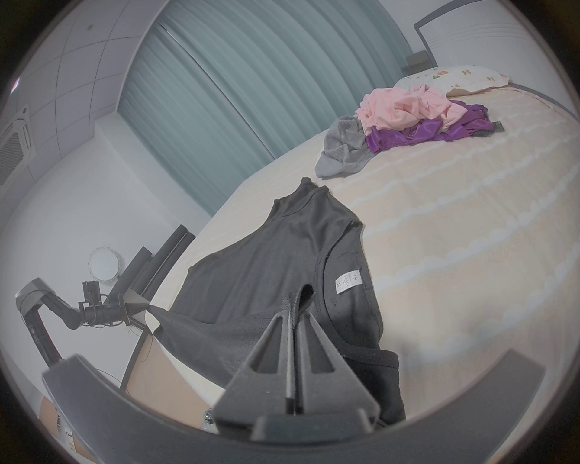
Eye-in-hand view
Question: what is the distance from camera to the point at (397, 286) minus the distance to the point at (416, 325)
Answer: About 3.4 centimetres further away.

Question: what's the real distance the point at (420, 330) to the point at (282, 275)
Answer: That's roughly 18.6 centimetres.

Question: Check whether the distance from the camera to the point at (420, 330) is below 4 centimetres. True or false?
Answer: False

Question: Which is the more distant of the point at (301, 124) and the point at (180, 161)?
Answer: The farther one is the point at (180, 161).

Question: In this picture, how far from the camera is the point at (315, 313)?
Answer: Its depth is about 16.1 centimetres.

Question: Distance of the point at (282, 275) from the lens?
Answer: About 23.5 centimetres.

